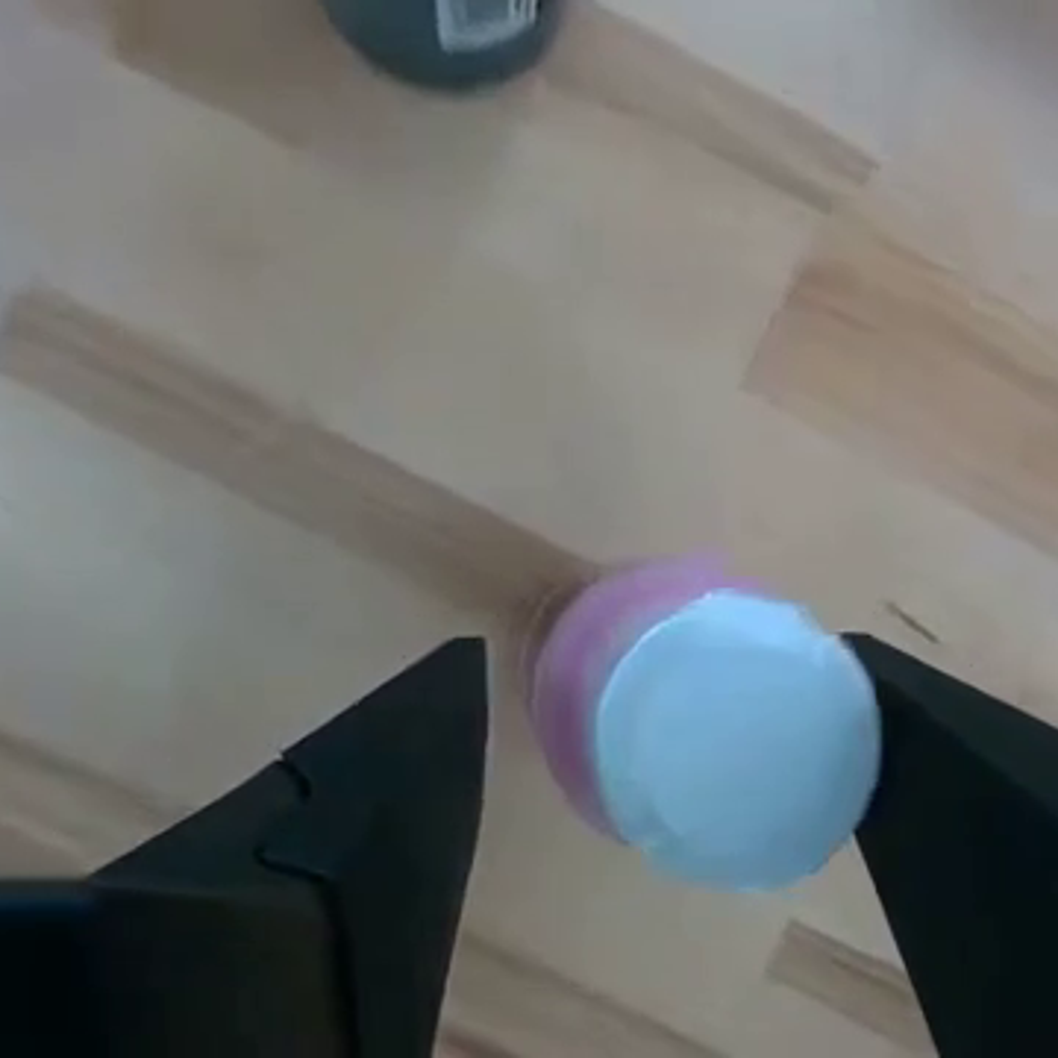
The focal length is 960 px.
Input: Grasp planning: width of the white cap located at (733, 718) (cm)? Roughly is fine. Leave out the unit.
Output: 3
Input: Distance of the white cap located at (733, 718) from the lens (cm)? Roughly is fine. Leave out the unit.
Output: 8
